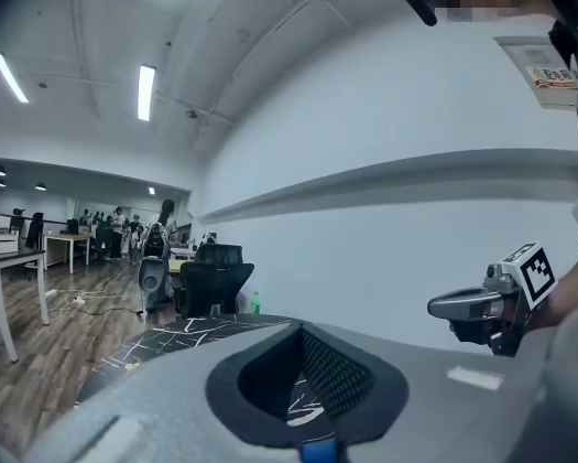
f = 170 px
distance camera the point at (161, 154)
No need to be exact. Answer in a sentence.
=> As far as I can tell, the point at (161, 154) is 10ft from the camera.
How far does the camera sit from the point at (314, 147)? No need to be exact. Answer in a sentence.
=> The scene depth at the point at (314, 147) is 4ft.
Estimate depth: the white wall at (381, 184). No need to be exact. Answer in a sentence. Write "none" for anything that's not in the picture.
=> The z-distance from the camera to the white wall at (381, 184) is 3ft.
